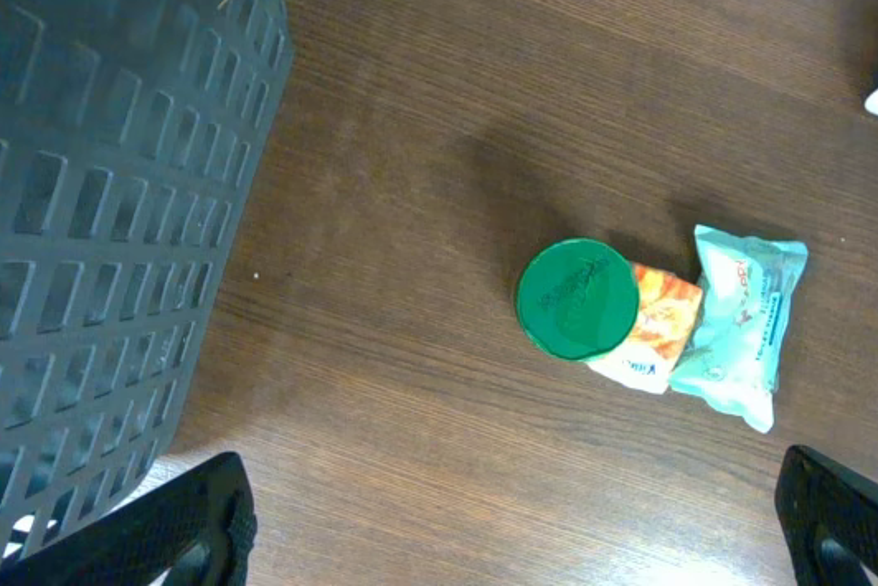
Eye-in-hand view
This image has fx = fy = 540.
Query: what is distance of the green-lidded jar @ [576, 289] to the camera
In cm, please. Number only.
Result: 28.6
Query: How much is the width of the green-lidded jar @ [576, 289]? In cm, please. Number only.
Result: 6.5
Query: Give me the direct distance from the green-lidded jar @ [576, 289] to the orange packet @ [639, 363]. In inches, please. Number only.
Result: 3.4
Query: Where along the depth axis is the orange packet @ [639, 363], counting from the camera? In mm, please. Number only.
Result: 340
